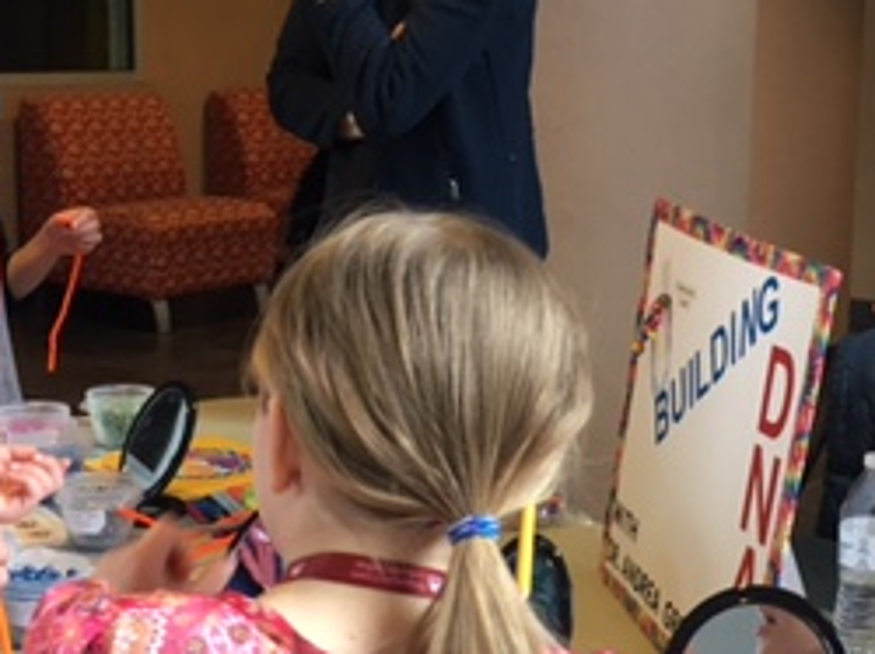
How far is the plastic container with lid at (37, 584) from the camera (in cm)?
196.4
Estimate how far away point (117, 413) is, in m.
2.428
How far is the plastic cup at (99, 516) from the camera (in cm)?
214.1
